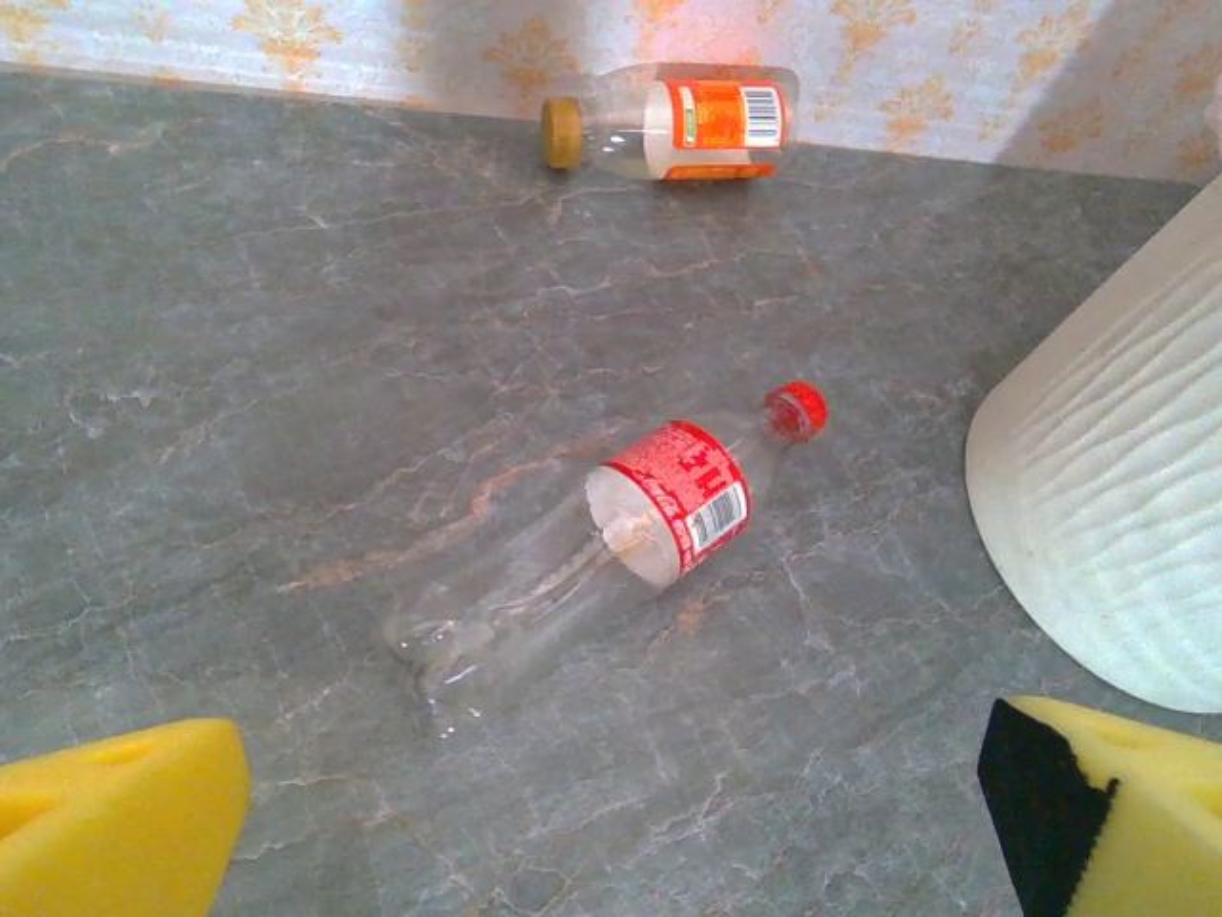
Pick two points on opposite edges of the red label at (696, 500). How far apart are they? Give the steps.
Real size ≈ 5.7 cm
Edges: (652, 434), (724, 542)
Size in the image = √((724 − 652)² + (542 − 434)²) = 130 px
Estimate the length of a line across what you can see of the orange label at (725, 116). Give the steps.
Real size ≈ 4.2 cm
Edges: (725, 81), (725, 148)
Size in the image = 148 − 81 = 67 px
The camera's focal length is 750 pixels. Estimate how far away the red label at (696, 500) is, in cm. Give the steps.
Depth = focal length × real size / size in the image = 750 × 5.7 / 130 = 32.9 cm
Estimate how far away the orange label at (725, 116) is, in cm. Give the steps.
Depth = focal length × real size / size in the image = 750 × 4.2 / 67 = 47.0 cm
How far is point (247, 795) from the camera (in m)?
0.094
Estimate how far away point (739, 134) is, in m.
0.463
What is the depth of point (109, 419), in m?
0.338
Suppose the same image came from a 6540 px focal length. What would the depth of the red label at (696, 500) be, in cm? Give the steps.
Depth = focal length × real size / size in the image = 6540 × 5.7 / 130 = 286.8 cm
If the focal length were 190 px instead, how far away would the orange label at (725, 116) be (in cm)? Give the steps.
Depth = focal length × real size / size in the image = 190 × 4.2 / 67 = 11.9 cm
